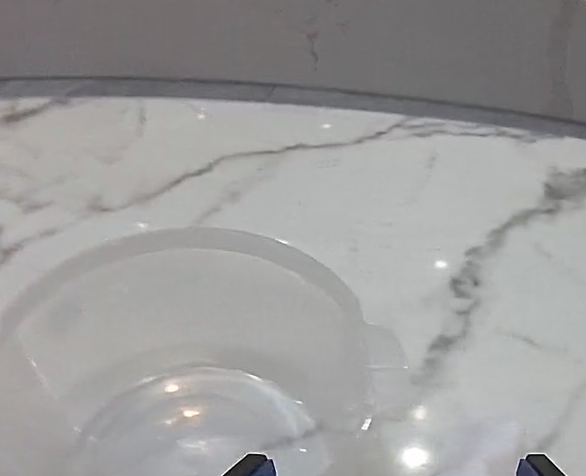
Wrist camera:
- Compute the depth of point <431, 437> in camera coordinates.
- 248 millimeters
- Determine the distance from point <263, 133> to point <34, 293>.
- 166 millimeters
- Please determine whether point <441, 385> is closer to the camera than point <323, 85>. True or false?
- true
- In three-dimensional space, how far apart are point <323, 85> and point <441, 385>?
- 249 millimeters
